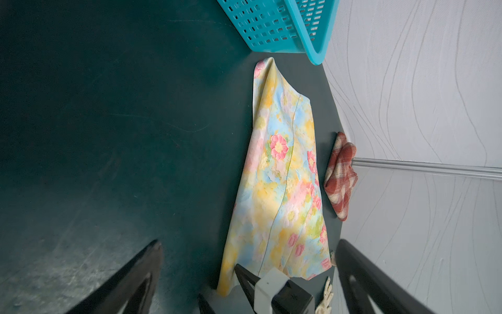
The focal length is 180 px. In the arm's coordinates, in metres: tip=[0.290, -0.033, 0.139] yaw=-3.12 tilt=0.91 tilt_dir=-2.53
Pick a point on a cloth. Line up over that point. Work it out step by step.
Cloth: at (278, 237)
Where the gripper would land: (154, 204)
Error right in the image ~ 0.206 m
Error up in the image ~ -0.098 m
Image right, in the arm's axes = (cos(yaw), sin(yaw)) = (cos(-3.12), sin(-3.12)) = (-1.000, -0.022)
Image up, in the arm's axes = (-sin(yaw), cos(yaw)) = (0.022, -1.000)
Move = error right * image right + error up * image up = 0.206 * (-1.000, -0.022) + (-0.098) * (0.022, -1.000) = (-0.208, 0.093) m
Goal = tip + move = (0.290, -0.033) + (-0.208, 0.093) = (0.082, 0.060) m
Length of the move = sqrt((-0.208)**2 + 0.093**2) = 0.228 m
Lined up before moving (within 0.02 m)? 0.228 >= 0.02, so no
